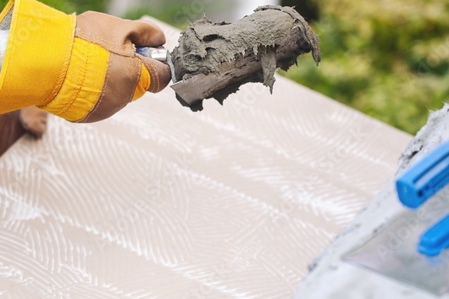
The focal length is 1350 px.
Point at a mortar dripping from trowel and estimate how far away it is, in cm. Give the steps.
Location: (235, 52)
Edge pixels: (173, 73), (312, 29)
Apparent span = √((312 − 173)² + (73 − 29)²) = 146 px
Physical span ≈ 16.2 cm
Depth = focal length × physical span ÷ apparent span = 1350 × 16.2 ÷ 146 = 149.8 cm
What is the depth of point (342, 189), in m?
1.779
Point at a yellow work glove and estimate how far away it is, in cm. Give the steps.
Location: (73, 62)
Edge pixels: (5, 58), (168, 67)
Apparent span = √((168 − 5)² + (67 − 58)²) = 163 px
Physical span ≈ 17.5 cm
Depth = focal length × physical span ÷ apparent span = 1350 × 17.5 ÷ 163 = 144.9 cm
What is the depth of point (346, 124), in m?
1.902
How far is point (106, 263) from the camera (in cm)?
159.4
